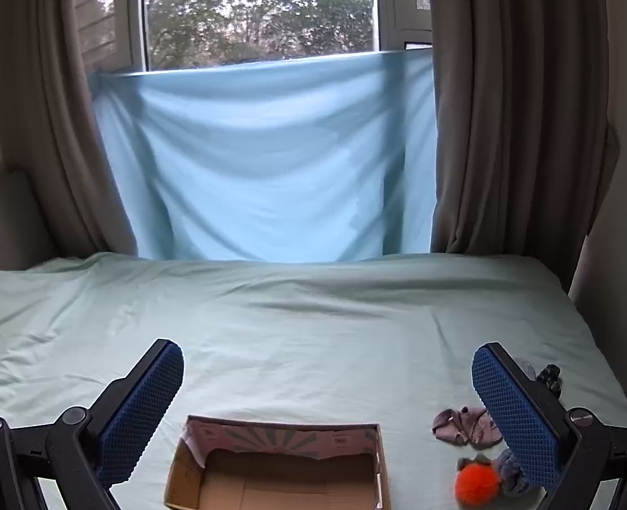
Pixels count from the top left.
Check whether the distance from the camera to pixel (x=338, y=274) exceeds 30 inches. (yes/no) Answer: yes
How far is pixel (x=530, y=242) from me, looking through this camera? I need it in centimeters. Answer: around 98.0 centimeters
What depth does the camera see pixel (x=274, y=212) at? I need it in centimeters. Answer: around 119.1 centimeters
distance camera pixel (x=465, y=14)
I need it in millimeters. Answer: around 585 millimeters
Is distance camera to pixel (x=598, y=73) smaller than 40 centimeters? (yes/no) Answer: no
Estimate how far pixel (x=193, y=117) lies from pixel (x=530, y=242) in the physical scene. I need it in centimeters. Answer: around 119.9 centimeters
